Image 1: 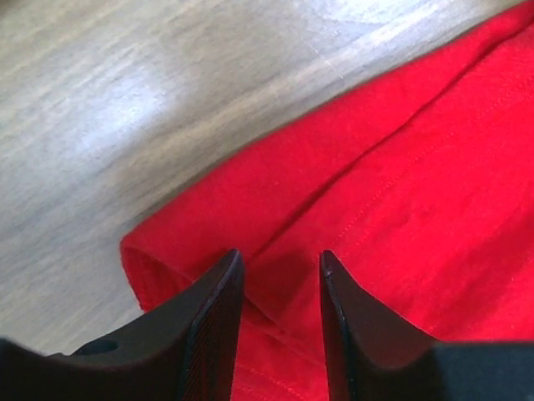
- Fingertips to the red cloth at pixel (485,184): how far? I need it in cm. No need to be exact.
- 8 centimeters
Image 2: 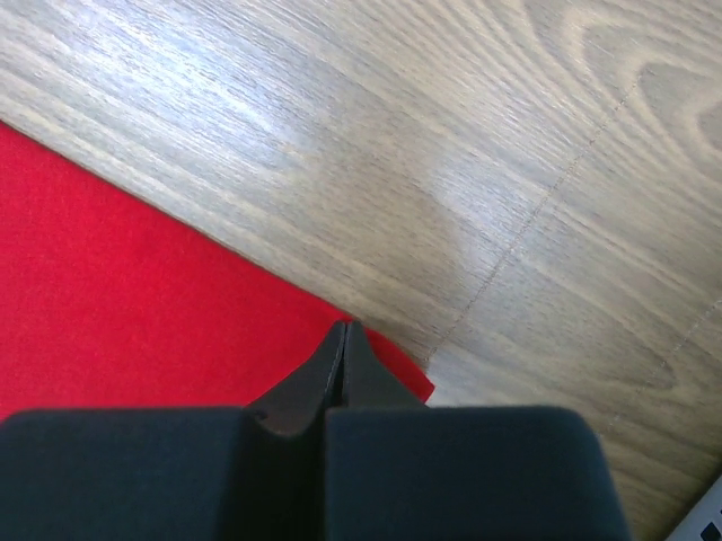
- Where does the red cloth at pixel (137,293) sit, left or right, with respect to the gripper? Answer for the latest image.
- Left
